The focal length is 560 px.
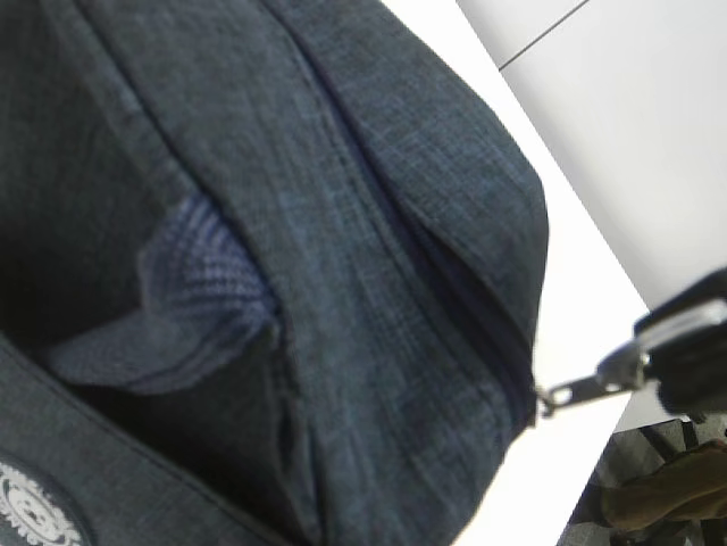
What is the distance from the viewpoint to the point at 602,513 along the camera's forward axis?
1102mm

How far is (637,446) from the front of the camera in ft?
4.06

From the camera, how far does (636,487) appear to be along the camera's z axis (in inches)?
42.27

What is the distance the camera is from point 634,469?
119.8cm

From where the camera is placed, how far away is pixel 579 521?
108.0 cm

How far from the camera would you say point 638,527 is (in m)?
1.06

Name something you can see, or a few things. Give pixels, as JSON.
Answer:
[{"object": "bag", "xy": [341, 228]}]

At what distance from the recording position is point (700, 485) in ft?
3.23

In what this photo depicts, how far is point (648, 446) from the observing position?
4.133 ft
